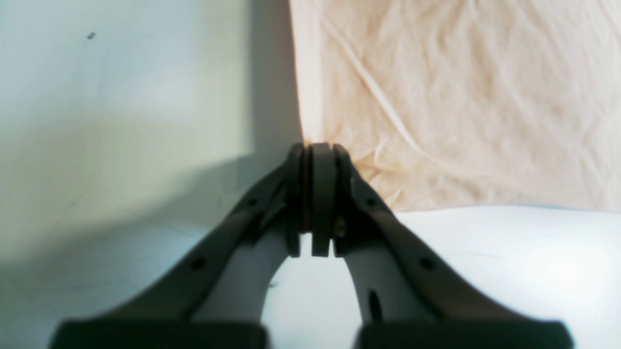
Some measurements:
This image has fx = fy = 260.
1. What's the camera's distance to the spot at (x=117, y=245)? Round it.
10 centimeters
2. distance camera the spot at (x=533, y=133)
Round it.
15 centimeters
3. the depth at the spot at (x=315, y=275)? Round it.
12 centimeters
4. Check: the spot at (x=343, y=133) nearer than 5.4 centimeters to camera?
No
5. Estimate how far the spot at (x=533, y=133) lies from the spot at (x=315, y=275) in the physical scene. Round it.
15 centimeters
